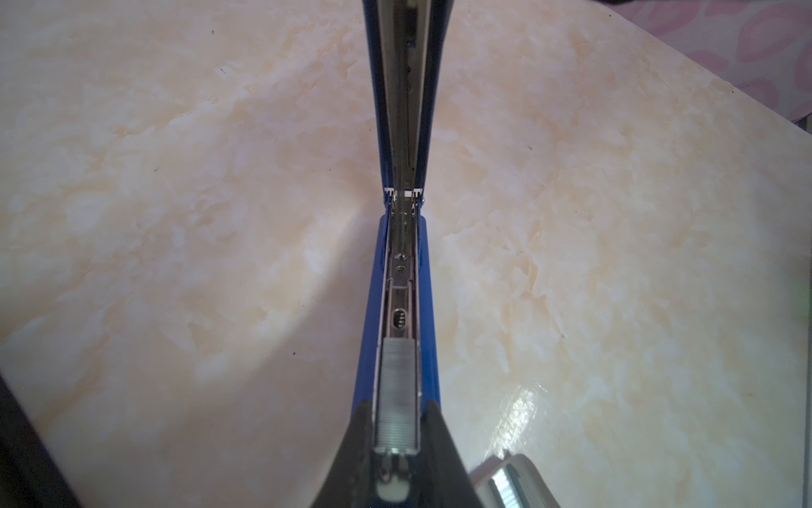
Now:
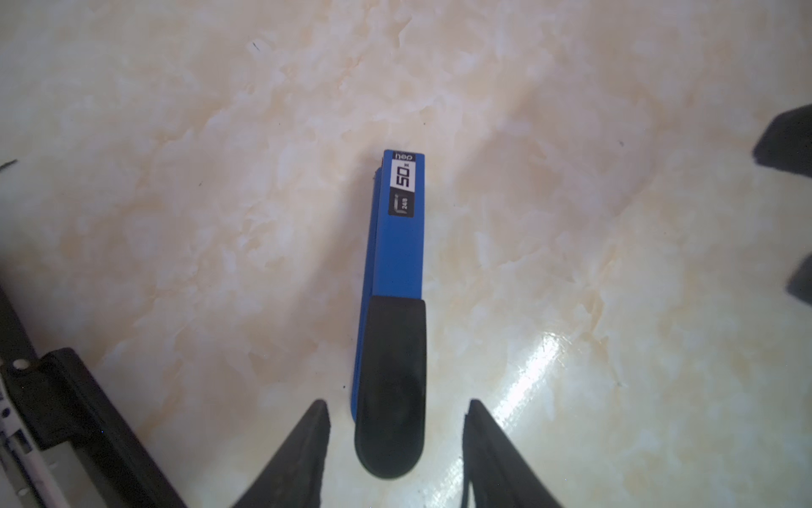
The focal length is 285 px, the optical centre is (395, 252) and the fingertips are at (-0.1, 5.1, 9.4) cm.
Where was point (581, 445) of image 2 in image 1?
[539, 397]
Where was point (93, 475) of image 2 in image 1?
out of view
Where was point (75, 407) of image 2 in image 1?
out of view
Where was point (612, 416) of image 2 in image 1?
[562, 367]
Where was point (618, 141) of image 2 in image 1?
[527, 146]
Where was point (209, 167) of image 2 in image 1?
[167, 156]
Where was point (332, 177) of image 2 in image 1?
[287, 166]
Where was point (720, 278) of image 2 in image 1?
[626, 245]
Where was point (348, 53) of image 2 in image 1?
[304, 79]
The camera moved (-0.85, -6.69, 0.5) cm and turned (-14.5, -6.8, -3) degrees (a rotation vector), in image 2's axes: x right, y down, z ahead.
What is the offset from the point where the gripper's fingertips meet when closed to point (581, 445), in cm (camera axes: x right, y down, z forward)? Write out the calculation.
Match in image 1: (539, 397)
Lens distortion: small
Corrected for the turn = (539, 397) rotated by (14.5, 6.8, 3) degrees = (562, 329)
Disparity in y = 329 − 445 = -116 px
Pixels from centre = 329 − 252 = 77 px
Depth = (focal length × move down − pixels from centre × move ahead) ÷ disparity = (285 × (-6.69) − 77 × 0.5) ÷ (-116) = (-1906.65 − 38.5) ÷ (-116) = -1945.15 ÷ (-116) = 16.8 cm
Right of the camera ≈ 11.0 cm
Down from the camera ≈ 10.7 cm
Offset = (right, down, depth) − fingertips = (11.0, 10.7, 16.8) − (-0.1, 5.1, 9.4) = (11.1, 5.6, 7.4) cm
Would closing now pinch that exact spot? no
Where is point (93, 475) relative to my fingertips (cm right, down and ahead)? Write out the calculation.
Match in image 1: out of view, so can't triangulate
Depth by eye ≈ 14.3 cm
Right of the camera ≈ -15.3 cm
Down from the camera ≈ 10.5 cm
Offset = (right, down, depth) − fingertips = (-15.3, 10.5, 14.3) − (-0.1, 5.1, 9.4) = (-15.2, 5.4, 4.9) cm
Would closing now pinch that exact spot? no
